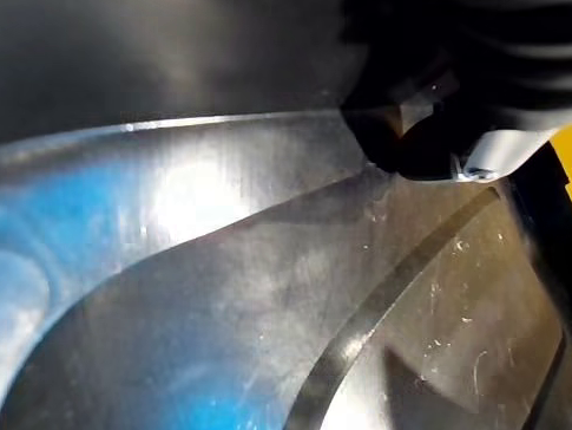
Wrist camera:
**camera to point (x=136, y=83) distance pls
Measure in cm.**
About 6.9 centimetres.

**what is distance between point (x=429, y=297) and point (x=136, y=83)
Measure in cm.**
Just about 11.6 centimetres.

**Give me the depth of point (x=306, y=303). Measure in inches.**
3.8 inches, roughly.

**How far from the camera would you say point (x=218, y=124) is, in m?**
Point (x=218, y=124) sits about 0.091 metres away.

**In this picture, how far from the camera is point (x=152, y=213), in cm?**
Looks like 7.7 centimetres.

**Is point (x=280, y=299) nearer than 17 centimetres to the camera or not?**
yes

